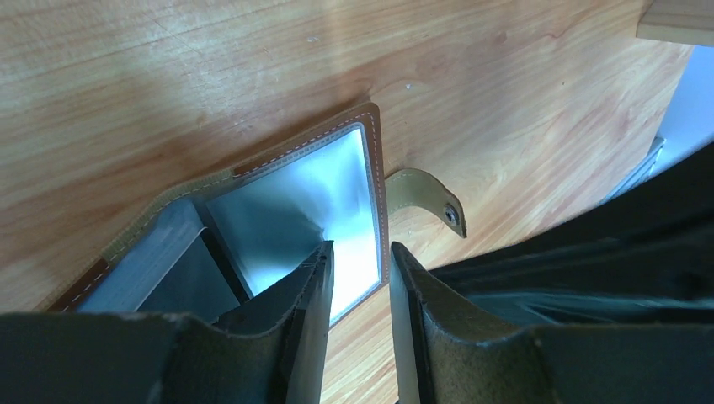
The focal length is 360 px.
Prompt: distance pixel column 655, row 82 and pixel column 622, row 182
A) 248 mm
B) 91 mm
C) 150 mm
D) 411 mm
Response: C) 150 mm

Prompt: Measure pixel column 338, row 353 to pixel column 417, row 358, straight line.
A) 144 mm
B) 1068 mm
C) 547 mm
D) 281 mm
Response: A) 144 mm

Prompt: Find the depth of pixel column 338, row 353.
A) 438 mm
B) 205 mm
C) 96 mm
Response: B) 205 mm

Prompt: Work out how far pixel column 622, row 182 is from the camera's viewpoint.
A) 737 mm
B) 1101 mm
C) 493 mm
Response: C) 493 mm

Prompt: How far is pixel column 655, row 82 from me, looking through this camera?
A) 389 mm
B) 180 mm
Response: A) 389 mm

Prompt: Given pixel column 540, row 139 and pixel column 417, row 358, return the one farther from the camera.
A) pixel column 417, row 358
B) pixel column 540, row 139
Response: B) pixel column 540, row 139

Prompt: Which one's further back, pixel column 93, row 208 or pixel column 631, row 113?
A) pixel column 631, row 113
B) pixel column 93, row 208
Response: A) pixel column 631, row 113

